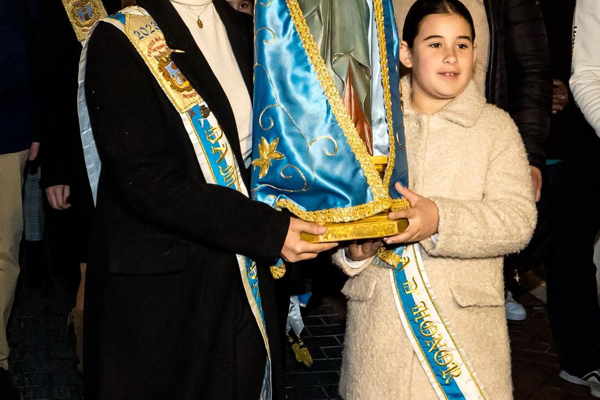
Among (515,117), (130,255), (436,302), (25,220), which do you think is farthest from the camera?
(25,220)

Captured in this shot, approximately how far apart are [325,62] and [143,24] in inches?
20.2

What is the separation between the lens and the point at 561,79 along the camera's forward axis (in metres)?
5.27

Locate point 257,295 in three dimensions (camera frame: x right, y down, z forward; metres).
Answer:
(-0.11, 0.26, 2.66)

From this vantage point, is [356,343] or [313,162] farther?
[356,343]

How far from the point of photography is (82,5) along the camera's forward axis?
14.1 feet

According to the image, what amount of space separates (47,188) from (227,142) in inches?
82.1

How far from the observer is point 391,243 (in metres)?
2.73

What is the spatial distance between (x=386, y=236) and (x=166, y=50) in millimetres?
752

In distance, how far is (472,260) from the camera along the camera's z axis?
120 inches

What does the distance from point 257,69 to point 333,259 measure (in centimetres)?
68

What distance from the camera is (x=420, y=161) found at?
2999 mm

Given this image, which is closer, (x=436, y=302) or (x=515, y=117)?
(x=436, y=302)

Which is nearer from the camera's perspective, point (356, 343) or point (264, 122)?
point (264, 122)

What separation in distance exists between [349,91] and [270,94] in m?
0.24

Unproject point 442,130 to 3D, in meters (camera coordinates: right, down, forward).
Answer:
(0.43, -0.21, 2.99)

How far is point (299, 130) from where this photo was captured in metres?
2.58

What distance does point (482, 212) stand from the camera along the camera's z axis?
2.88 m

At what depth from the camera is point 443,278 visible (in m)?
3.02

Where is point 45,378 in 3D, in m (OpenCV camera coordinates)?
(-1.36, 0.95, 5.18)

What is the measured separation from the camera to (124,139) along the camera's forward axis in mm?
2436

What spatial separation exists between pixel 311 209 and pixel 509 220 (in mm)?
646

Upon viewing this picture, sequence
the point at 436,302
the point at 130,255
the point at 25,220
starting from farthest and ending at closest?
the point at 25,220 > the point at 436,302 > the point at 130,255
